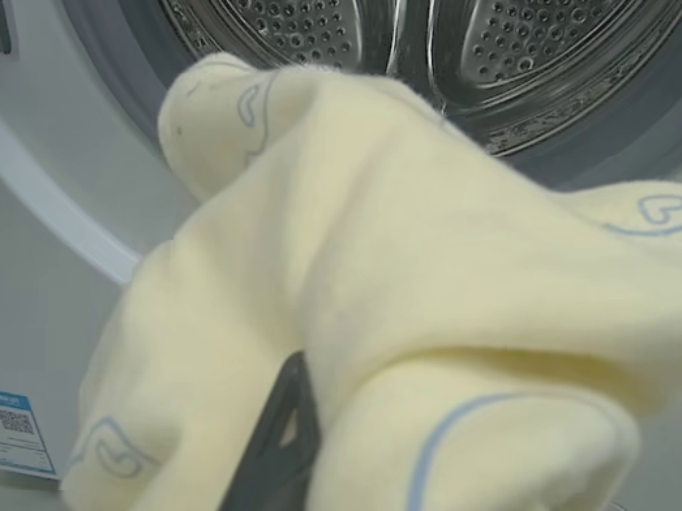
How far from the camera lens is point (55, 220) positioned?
1.184 ft

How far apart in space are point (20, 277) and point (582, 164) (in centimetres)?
33.0

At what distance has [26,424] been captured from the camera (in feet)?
1.585

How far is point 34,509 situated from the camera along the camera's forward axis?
53.1cm

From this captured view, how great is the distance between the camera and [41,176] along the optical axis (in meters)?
0.356

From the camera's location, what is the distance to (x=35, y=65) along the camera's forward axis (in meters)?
0.320

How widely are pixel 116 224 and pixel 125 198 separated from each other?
0.81 inches

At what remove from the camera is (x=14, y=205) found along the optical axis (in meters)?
0.351

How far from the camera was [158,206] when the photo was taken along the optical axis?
366mm

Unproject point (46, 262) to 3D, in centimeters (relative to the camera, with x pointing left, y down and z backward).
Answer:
(17.5, 0.5, -37.6)

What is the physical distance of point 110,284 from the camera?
38.1cm

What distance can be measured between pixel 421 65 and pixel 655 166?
0.388 m

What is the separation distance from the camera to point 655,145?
307 millimetres

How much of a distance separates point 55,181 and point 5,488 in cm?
33.3

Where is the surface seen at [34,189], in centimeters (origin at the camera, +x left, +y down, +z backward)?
(17.0, -3.6, -35.3)

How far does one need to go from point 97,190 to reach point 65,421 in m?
0.209

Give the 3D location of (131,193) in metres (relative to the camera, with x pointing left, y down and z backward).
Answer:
(0.119, -0.034, -0.362)
